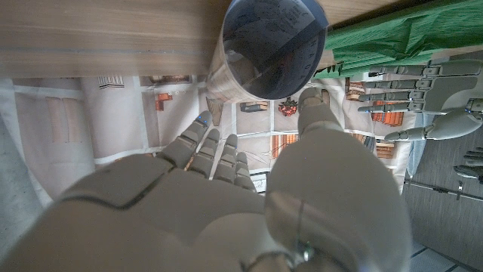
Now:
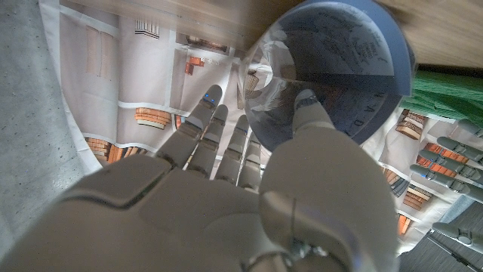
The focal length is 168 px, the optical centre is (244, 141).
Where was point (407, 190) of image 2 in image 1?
[375, 145]
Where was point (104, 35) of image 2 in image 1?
[66, 100]
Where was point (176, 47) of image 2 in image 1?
[143, 90]
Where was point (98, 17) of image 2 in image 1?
[57, 85]
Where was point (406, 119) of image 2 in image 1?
[350, 88]
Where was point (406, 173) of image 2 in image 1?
[369, 131]
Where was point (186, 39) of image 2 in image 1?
[149, 81]
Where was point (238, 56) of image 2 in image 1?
[201, 80]
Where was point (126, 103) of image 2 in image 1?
[103, 158]
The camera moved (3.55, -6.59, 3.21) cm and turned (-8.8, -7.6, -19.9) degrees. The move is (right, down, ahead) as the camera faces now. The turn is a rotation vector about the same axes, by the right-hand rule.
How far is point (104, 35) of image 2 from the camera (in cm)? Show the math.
In image 1: (66, 100)
Lens distortion: small, but non-square pixels can throw off triangulation
Estimated depth ≈ 51.8 cm
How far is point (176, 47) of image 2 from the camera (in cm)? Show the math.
In image 1: (143, 90)
Lens distortion: small, but non-square pixels can throw off triangulation
Estimated depth ≈ 55.1 cm
